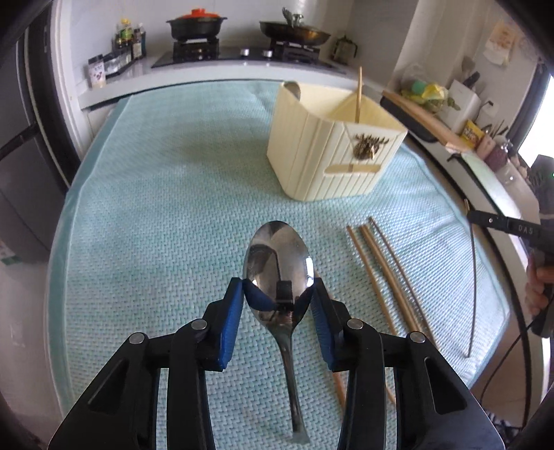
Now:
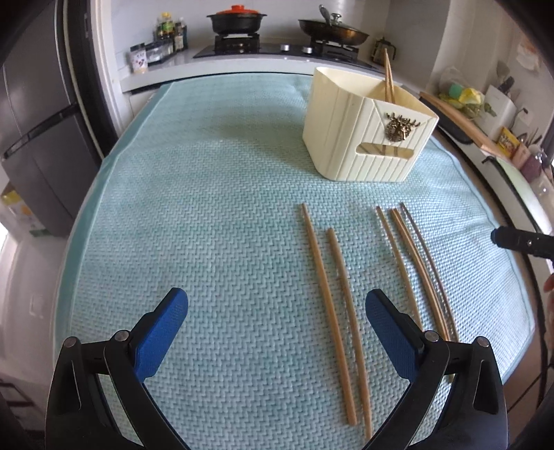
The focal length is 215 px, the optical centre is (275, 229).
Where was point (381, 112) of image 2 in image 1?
[350, 134]
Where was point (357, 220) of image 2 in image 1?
[328, 242]
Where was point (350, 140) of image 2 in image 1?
[319, 164]
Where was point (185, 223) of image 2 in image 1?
[160, 263]
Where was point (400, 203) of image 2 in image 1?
[368, 218]
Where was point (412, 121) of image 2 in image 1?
[381, 139]
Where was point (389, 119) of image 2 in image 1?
[357, 141]
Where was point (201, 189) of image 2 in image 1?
[171, 224]
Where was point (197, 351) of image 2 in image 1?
hidden
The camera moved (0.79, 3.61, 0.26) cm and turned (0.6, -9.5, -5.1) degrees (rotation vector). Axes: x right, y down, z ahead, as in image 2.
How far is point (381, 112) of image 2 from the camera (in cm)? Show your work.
Match in image 1: (350, 134)
Lens distortion: too large to triangulate
Depth ≈ 18.6 cm
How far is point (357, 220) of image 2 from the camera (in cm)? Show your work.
Match in image 1: (328, 242)
Lens distortion: small
With the camera's turn undone = (328, 242) rotated by (-0.6, 9.5, 5.1) degrees = (366, 252)
Disparity in y = 252 - 220 = 32 px
Pixels from centre = 252 - 229 = 23 px
Depth = (focal length · move down - pixels from centre · move ahead) / disparity = (215 · 3.61 - 23 · 0.26) / 32 = (776.15 - 5.98) / 32 = 770.17 / 32 = 24.1 cm
